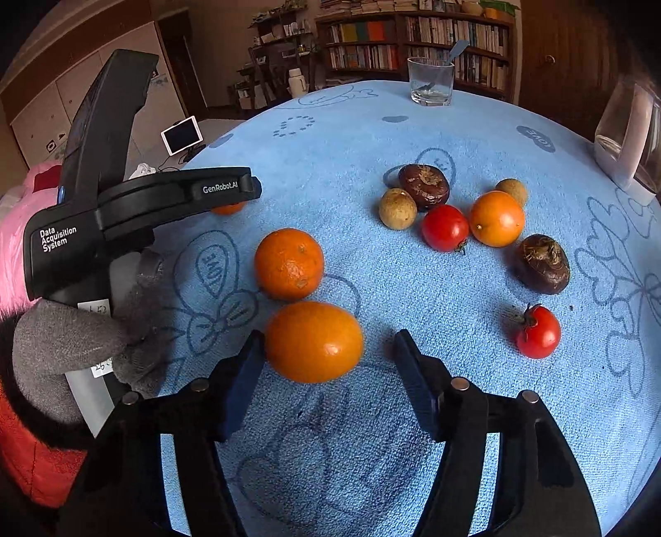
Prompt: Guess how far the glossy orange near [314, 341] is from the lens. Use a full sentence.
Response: Along the camera's viewing axis, the glossy orange near [314, 341] is 0.097 m out.

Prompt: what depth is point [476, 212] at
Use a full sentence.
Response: Point [476, 212] is at a depth of 0.136 m.

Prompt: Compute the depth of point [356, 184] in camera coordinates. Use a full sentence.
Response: Relative to the camera, point [356, 184] sits at a depth of 0.201 m.

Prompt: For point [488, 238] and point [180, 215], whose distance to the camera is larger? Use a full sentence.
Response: Between point [488, 238] and point [180, 215], the greater distance from the camera belongs to point [488, 238].

